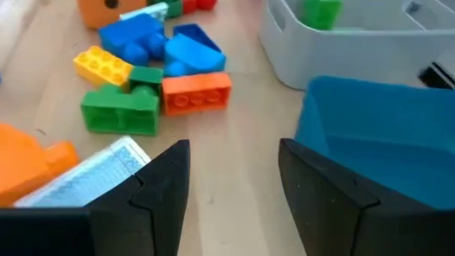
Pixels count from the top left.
Which direction must the blue bin at (398, 131) be moved, horizontally, to be centred in the photograph?
left
The blue bin at (398, 131): which way does the orange brick at (196, 92) have to move to get there, right or left?
right
To get to the blue bin at (398, 131), does the orange brick at (196, 92) need to travel up or down in the frame?
down
